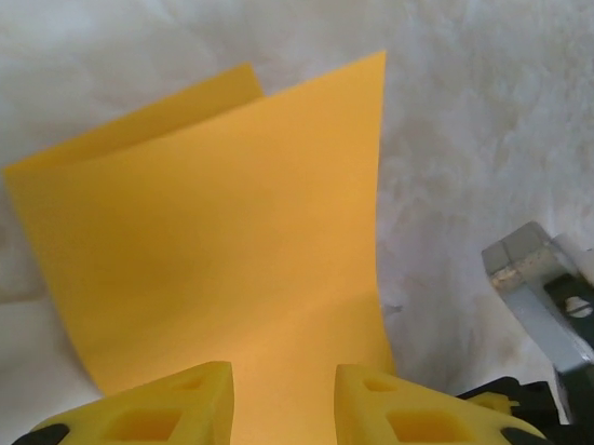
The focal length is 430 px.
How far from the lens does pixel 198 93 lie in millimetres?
133

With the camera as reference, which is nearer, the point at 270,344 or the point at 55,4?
the point at 55,4

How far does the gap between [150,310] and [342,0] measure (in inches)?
5.66

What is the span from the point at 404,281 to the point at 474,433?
0.138 m

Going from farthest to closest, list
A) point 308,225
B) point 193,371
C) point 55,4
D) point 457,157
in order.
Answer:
point 457,157
point 308,225
point 55,4
point 193,371

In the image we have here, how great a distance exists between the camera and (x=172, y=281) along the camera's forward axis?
12.6 cm

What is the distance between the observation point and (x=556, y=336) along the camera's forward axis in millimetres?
139

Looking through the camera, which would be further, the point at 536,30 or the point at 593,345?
the point at 536,30

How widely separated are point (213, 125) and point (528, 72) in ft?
0.825

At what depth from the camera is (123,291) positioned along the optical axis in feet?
0.382

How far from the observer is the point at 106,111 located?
0.115m

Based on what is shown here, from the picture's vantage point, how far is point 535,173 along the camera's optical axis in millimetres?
293

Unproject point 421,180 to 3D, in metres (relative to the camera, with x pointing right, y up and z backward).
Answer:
(0.061, 0.020, -0.209)

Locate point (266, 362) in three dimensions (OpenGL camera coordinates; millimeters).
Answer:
(-11, -49, -148)

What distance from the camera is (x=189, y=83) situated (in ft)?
0.432

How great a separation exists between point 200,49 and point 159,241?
0.062 metres

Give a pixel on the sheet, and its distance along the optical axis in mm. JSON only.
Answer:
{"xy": [224, 246], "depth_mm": 138}

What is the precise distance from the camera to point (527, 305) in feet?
0.455
